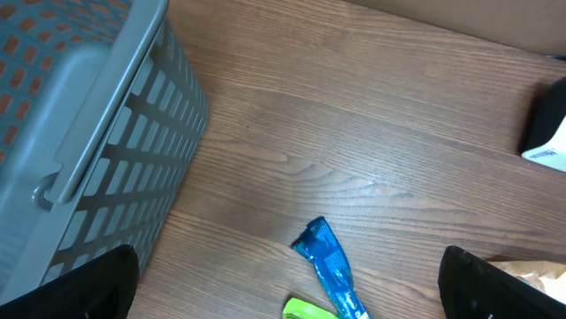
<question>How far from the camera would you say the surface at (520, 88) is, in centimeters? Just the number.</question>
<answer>42.3</answer>
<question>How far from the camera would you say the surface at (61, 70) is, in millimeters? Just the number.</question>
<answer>409</answer>
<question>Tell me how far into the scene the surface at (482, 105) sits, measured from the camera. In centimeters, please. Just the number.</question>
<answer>42.2</answer>
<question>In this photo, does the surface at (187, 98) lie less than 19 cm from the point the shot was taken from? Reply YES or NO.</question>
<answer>NO</answer>
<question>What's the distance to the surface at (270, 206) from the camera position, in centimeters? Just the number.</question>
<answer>41.5</answer>
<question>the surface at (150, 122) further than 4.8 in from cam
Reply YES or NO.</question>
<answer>YES</answer>
